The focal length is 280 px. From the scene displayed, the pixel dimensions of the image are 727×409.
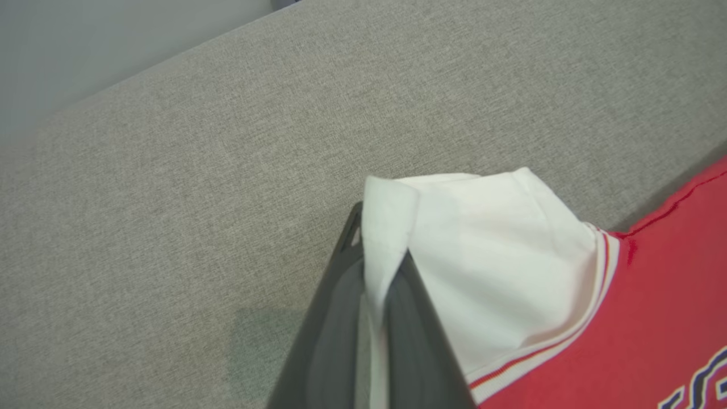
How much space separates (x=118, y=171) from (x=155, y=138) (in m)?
0.031

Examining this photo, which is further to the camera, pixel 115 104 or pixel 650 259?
pixel 115 104

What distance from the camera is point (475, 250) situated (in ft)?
0.450

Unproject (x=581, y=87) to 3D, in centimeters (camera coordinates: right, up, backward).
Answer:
(13.8, 6.8, -17.2)

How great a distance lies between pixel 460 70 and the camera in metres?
0.178

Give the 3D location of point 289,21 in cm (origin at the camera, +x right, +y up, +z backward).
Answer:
(-5.5, 12.6, -19.8)

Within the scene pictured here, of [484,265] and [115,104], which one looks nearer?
[484,265]

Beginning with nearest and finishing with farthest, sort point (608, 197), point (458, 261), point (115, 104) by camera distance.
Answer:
point (458, 261), point (608, 197), point (115, 104)

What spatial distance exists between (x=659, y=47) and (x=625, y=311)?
0.591 ft

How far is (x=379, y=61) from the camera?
18.3cm

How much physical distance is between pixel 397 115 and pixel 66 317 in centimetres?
23.4

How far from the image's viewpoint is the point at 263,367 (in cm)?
14.4

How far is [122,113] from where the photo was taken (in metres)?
0.184

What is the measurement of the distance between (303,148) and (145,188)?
10.1cm

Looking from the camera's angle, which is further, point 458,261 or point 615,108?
point 615,108

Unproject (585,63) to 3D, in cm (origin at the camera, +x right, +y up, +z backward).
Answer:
(14.5, 8.6, -17.7)

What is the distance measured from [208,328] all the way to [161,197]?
0.271ft

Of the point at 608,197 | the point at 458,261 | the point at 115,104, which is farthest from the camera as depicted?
the point at 115,104

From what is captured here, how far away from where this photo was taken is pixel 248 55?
191mm

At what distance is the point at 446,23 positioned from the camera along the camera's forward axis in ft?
0.621

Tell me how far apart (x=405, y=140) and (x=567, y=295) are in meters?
0.119

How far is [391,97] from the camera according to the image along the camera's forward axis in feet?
0.575

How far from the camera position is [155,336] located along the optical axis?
0.148 metres
